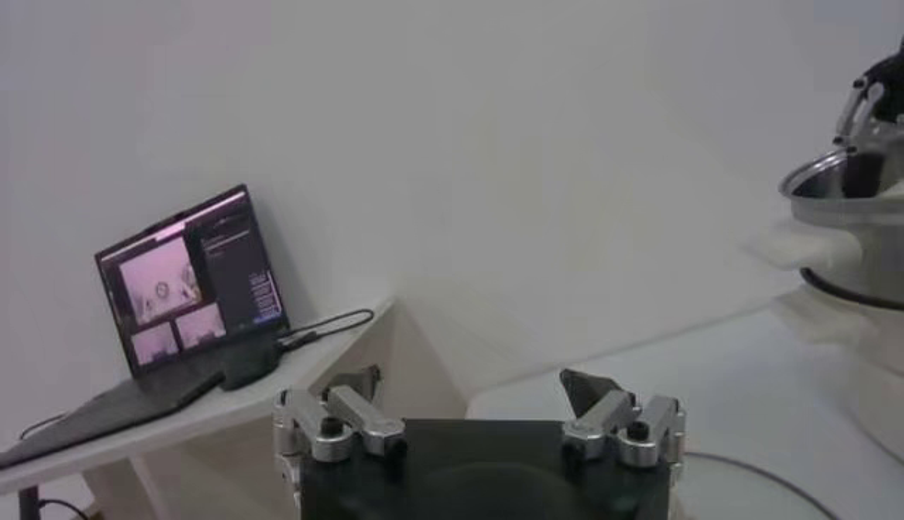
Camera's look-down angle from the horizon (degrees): 8
